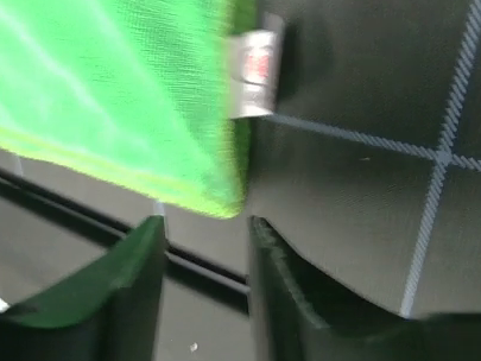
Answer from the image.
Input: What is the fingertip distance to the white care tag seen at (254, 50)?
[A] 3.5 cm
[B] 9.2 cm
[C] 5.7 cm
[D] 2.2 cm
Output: [C] 5.7 cm
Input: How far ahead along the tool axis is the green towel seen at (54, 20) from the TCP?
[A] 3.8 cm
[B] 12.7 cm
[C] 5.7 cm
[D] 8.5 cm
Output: [D] 8.5 cm
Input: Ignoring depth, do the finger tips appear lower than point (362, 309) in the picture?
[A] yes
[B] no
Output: [B] no
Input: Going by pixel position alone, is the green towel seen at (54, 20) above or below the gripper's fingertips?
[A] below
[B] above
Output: [B] above
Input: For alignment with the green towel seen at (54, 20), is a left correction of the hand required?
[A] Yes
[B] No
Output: [A] Yes
